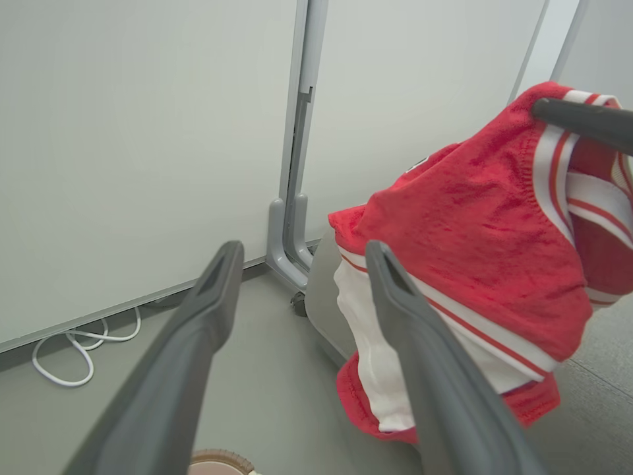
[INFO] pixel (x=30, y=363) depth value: 23.4 in
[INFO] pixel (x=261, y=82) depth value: 24.7 in
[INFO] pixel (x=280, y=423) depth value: 22.6 in
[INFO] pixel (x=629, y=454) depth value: 11.0 in
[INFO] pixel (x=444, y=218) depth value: 7.5 in
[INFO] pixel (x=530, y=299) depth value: 6.6 in
